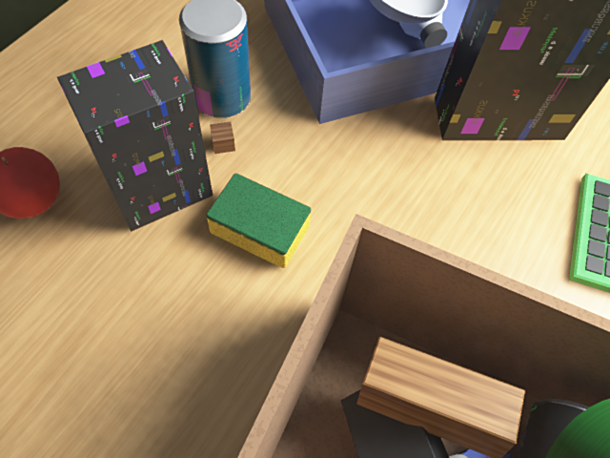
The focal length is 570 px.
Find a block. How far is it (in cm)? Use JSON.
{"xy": [442, 399], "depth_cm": 39.8}
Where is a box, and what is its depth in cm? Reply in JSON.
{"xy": [142, 132], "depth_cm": 47.0}
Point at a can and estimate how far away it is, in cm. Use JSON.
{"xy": [216, 55], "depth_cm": 56.4}
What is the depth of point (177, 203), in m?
0.583
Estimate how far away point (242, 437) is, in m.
0.494
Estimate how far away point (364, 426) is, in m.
0.444
